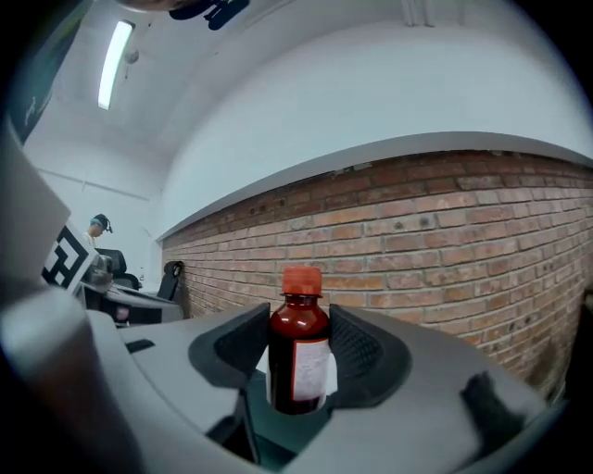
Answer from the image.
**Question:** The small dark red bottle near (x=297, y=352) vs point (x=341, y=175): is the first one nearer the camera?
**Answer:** yes

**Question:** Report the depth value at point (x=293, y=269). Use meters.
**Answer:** approximately 0.098 meters

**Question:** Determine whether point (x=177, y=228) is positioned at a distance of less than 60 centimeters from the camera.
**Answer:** no

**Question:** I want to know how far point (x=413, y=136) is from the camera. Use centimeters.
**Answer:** approximately 27.6 centimeters

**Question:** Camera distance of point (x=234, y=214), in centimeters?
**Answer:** approximately 79.5 centimeters

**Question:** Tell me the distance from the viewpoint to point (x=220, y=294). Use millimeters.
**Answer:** approximately 772 millimeters

